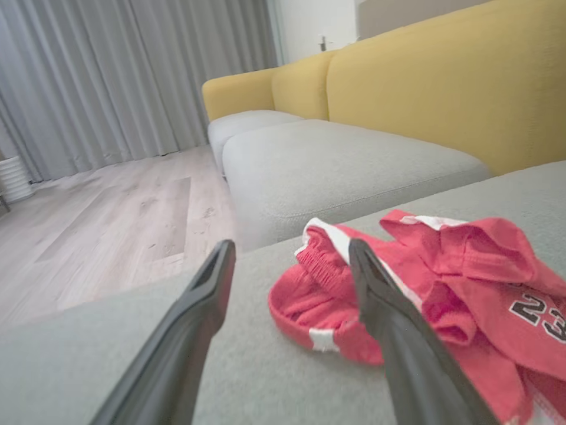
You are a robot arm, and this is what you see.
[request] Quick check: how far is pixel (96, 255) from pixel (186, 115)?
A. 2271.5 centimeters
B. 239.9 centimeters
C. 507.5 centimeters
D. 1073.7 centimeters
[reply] B
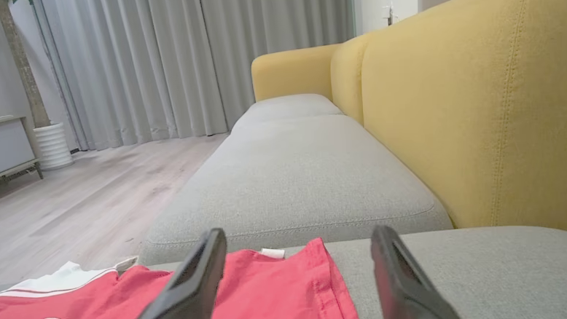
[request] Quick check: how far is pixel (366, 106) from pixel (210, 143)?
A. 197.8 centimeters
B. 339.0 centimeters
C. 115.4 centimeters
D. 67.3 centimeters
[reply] A
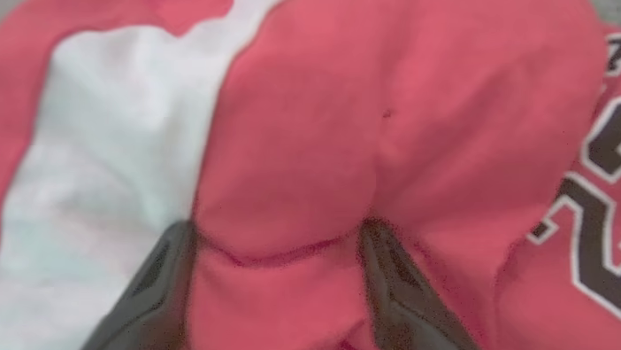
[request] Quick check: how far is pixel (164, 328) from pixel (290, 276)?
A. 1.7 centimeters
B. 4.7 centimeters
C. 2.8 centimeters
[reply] C
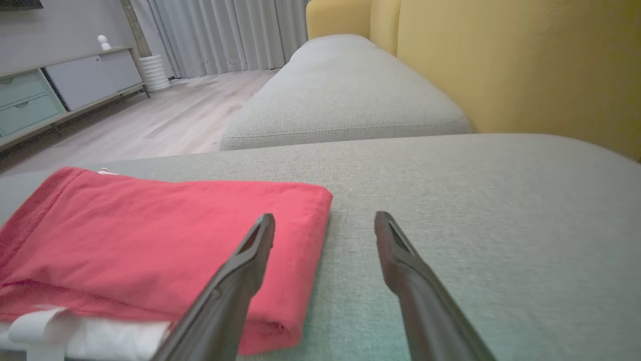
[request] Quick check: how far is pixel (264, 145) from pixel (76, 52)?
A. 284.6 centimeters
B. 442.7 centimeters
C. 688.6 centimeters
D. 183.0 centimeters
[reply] A
